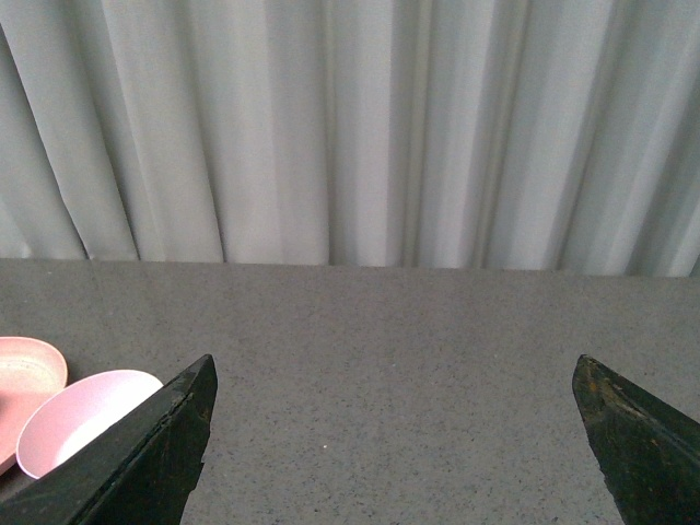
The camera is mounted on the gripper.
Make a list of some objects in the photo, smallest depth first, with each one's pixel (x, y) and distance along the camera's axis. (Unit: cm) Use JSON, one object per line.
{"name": "pink bowl", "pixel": [70, 420], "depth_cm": 41.6}
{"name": "light pink plate", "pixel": [32, 371], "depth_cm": 49.7}

